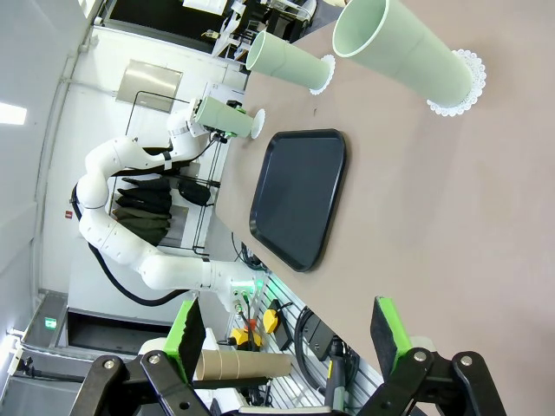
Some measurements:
Question: Is the surface at 235,160 further back in the scene than the surface at 233,91? Answer yes or no.
Answer: no

Question: From this vantage point, how far off is the surface at 116,313 in m? Number only.
Answer: 4.17

Question: What's the distance to the surface at 13,217 from the camera position in m? Number only.
Answer: 2.79

Question: How far does the camera sit from the surface at 514,35 in m? Number only.
Answer: 0.24

Question: Quick one: depth of the surface at 399,112 in m? Number only.
Answer: 0.42

Question: Distance of the surface at 169,203 from the lens in m? Number only.
Answer: 4.05

Question: How far does the surface at 514,35 sit from the surface at 116,313 in m? Number only.
Answer: 5.04

